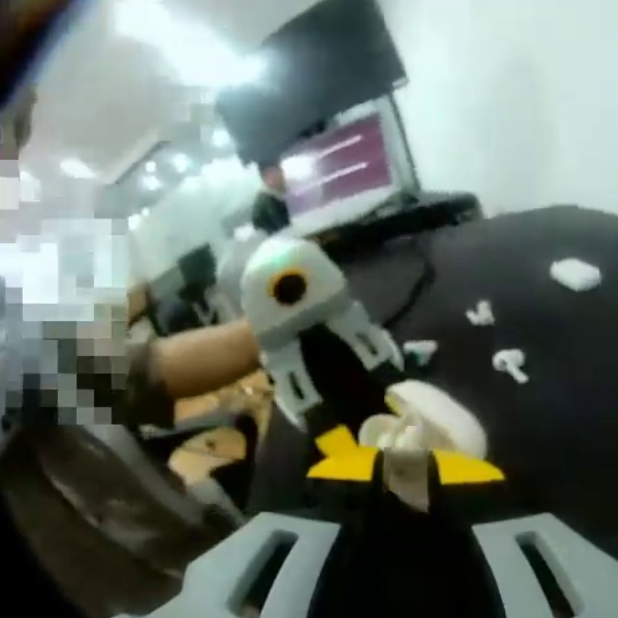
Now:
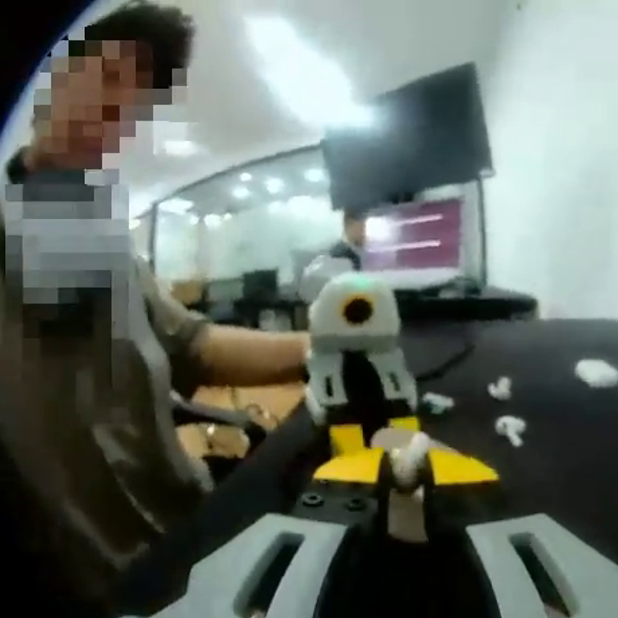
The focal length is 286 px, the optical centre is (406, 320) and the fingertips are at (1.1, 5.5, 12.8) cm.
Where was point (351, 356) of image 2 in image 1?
[308, 336]
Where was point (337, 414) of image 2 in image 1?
[316, 418]
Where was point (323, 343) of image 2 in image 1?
[270, 338]
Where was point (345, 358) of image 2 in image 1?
[302, 343]
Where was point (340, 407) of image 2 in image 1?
[316, 410]
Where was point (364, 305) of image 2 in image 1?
[295, 280]
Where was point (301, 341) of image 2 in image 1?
[250, 332]
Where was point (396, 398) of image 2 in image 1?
[377, 364]
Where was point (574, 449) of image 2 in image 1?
[584, 373]
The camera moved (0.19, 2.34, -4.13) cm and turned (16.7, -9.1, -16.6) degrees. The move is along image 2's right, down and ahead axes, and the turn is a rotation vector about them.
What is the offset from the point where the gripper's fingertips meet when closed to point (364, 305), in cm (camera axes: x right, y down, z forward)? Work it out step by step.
Same point in image 1: (295, 280)
Lens distortion: too large to triangulate
Estimated depth ≈ 24.4 cm
Right of the camera = (x - centre x) · depth / focal length = (364 - 406) · 24.4 / 286 = -3.6 cm
Down from the camera = (y - centre y) · depth / focal length = (305 - 320) · 24.4 / 286 = -1.3 cm
Offset = (right, down, depth) - fingertips = (-3.6, -1.3, 24.4) - (1.1, 5.5, 12.8) = (-4.7, -6.8, 11.6) cm
Is that point where the fingertips would close? no
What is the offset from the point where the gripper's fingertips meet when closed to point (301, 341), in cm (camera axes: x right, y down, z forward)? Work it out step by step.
Same point in image 1: (250, 332)
Lens distortion: too large to triangulate
Estimated depth ≈ 34.1 cm
Right of the camera ≈ -13.1 cm
Down from the camera ≈ 2.7 cm
Offset = (right, down, depth) - fingertips = (-13.1, 2.7, 34.1) - (1.1, 5.5, 12.8) = (-14.2, -2.8, 21.3) cm
Is that point where the fingertips would close? no
